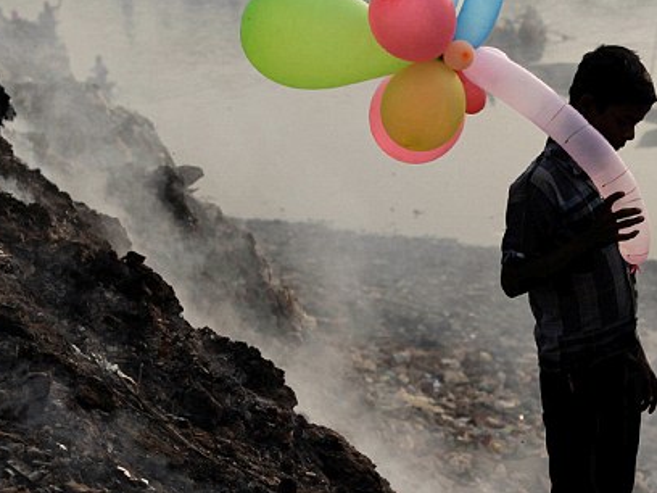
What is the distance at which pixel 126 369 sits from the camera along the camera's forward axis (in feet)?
14.9

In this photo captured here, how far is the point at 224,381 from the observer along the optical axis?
4649 millimetres

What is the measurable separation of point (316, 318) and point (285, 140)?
7762 mm

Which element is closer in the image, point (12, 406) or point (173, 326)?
point (12, 406)

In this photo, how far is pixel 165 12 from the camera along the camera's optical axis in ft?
100.0

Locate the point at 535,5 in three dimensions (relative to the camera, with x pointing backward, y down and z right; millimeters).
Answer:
(-29423, -4658, 4004)

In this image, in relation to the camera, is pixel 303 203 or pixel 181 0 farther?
pixel 181 0

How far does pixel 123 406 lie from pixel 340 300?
5.69 meters

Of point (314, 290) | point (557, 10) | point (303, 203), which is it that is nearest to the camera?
point (314, 290)

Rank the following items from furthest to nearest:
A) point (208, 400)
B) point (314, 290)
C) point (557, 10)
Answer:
point (557, 10) > point (314, 290) > point (208, 400)

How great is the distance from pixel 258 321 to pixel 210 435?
13.2 ft

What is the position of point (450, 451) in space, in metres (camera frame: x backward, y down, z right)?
(-7.33, 0.98, 0.58)

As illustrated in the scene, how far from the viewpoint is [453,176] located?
15067 mm

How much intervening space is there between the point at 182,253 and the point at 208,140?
931 cm

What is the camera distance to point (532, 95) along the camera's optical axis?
3358 mm

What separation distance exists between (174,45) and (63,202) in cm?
1999

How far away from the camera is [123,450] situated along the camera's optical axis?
3.74 meters

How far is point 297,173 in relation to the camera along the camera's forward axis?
49.7ft

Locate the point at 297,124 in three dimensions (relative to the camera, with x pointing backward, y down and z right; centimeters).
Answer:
(-1772, -141, -36)

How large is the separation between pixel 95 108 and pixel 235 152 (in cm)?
751

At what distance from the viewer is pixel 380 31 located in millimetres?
3332

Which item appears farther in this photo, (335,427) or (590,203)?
(335,427)

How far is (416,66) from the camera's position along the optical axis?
3448mm
